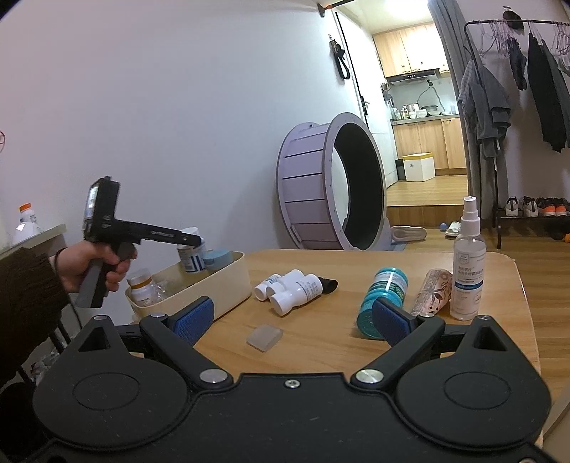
Question: How do the orange-capped bottle at (143, 286) and the wooden table at (338, 338) compare, which is closer to the camera? Tell me briefly.
Answer: The wooden table.

Question: Depth ordering question: the cream bin at (213, 285) in front of the small translucent block at (265, 337) relative to the camera? True or false?
Answer: false

Question: How do the blue-capped jar at (217, 257) and the patterned tube at (433, 292) compare, which is closer to the camera? Answer in a sentence.
Answer: The patterned tube is nearer.

Question: what depth is the point at (271, 195) at
Round it. Answer in a sentence.
Answer: I'd say 142 centimetres.

Question: please estimate depth for the purple wheel at (327, 186)
Round it. Answer in a sentence.
Answer: That's 113 centimetres.

Question: If you measured from the camera, would the point at (369, 116) or the point at (328, 30) be closer? Tell me briefly.
Answer: the point at (328, 30)

Question: what is distance between the patterned tube at (433, 292) and the blue-capped jar at (217, 257)
Round it. Answer in a sentence.
Answer: That's roughly 31 centimetres.

